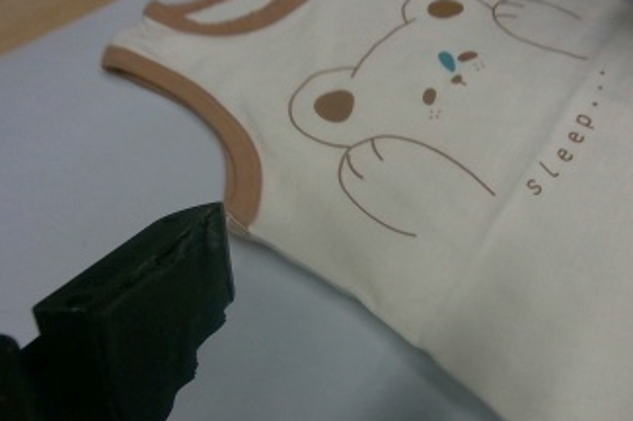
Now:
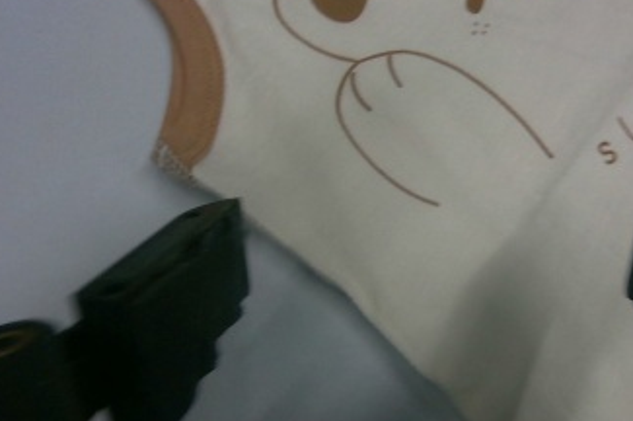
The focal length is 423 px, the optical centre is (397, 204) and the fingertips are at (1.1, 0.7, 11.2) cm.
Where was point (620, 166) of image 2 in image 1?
[545, 195]
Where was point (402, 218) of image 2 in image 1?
[391, 246]
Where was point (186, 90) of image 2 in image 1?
[236, 179]
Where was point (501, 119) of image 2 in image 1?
[455, 173]
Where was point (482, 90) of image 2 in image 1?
[440, 155]
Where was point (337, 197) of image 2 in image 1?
[345, 237]
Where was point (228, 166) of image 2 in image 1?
[271, 223]
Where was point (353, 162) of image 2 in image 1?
[354, 213]
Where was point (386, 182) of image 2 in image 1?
[378, 224]
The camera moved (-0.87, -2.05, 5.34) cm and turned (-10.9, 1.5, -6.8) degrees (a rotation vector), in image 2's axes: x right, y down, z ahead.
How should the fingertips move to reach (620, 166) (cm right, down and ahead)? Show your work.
Same point in image 1: (545, 195)
Lens distortion: small
With the camera's turn undone = (545, 195) rotated by (10.9, -1.5, 6.8) degrees = (540, 131)
Shift in x = 540 - 620 = -80 px
Pixels from centre = 540 - 397 = 143 px
Depth = (focal length * move right - pixels from centre * move ahead) / shift = (423 * (-0.87) - 143 * 5.34) / (-80) = (-368.01 - 763.62) / (-80) = -1131.63 / (-80) = 14.1 cm
Right of the camera = (x - centre x) * depth / focal length = (620 - 397) * 14.1 / 423 = 7.4 cm
Down from the camera = (y - centre y) * depth / focal length = (166 - 204) * 14.1 / 423 = -1.3 cm
From the fingertips = (right, down, depth) - fingertips = (7.4, -1.3, 14.1) - (1.1, 0.7, 11.2) = (6.3, -2.0, 2.9) cm
Between the fingers? no
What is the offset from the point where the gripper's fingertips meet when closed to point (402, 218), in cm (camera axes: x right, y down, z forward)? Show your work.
Same point in image 1: (391, 246)
Lens distortion: small
With the camera's turn undone = (391, 246) rotated by (10.9, -1.5, 6.8) degrees = (380, 164)
Shift in y = 164 - 218 = -54 px
Pixels from centre = 164 - 204 = -40 px
Depth = (focal length * move down - pixels from centre * move ahead) / shift = (423 * (-2.05) - (-40) * 5.34) / (-54) = (-867.15 - (-213.6)) / (-54) = -653.55 / (-54) = 12.1 cm
Right of the camera = (x - centre x) * depth / focal length = (402 - 397) * 12.1 / 423 = 0.1 cm
Down from the camera = (y - centre y) * depth / focal length = (218 - 204) * 12.1 / 423 = 0.4 cm
From the fingertips = (right, down, depth) - fingertips = (0.1, 0.4, 12.1) - (1.1, 0.7, 11.2) = (-1.0, -0.3, 0.9) cm
Between the fingers? maybe
